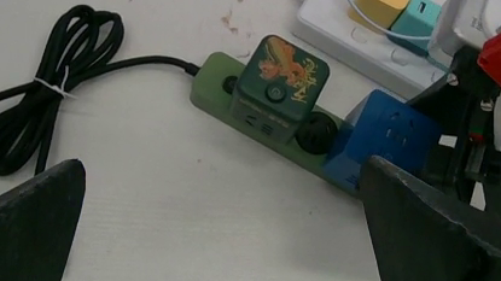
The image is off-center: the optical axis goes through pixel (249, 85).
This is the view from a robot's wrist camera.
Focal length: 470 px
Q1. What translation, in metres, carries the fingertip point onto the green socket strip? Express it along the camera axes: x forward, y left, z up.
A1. (0.244, 0.026, 0.017)

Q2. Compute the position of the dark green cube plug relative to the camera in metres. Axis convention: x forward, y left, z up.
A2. (0.330, -0.020, -0.002)

